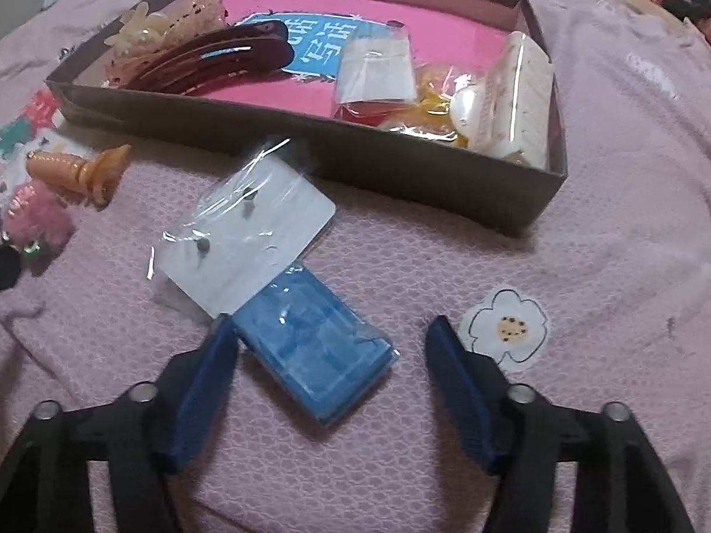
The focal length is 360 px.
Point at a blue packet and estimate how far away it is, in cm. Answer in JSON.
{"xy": [314, 344], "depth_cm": 9.5}
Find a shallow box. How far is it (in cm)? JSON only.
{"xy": [503, 195], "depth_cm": 12.7}
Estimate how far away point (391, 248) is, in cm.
13.6
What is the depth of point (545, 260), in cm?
12.9
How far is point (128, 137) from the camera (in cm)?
17.9
